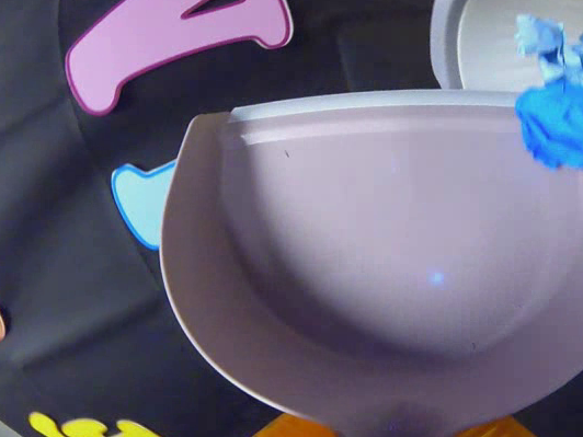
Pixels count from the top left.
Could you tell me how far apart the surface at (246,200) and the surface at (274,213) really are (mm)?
About 15 millimeters apart.
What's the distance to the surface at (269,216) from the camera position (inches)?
Estimated at 5.8 inches.
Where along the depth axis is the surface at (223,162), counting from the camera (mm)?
About 159 millimeters.
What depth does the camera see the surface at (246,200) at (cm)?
Its depth is about 15.2 centimeters.
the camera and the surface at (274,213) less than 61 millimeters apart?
Nope.
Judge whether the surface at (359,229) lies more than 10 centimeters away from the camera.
Yep.
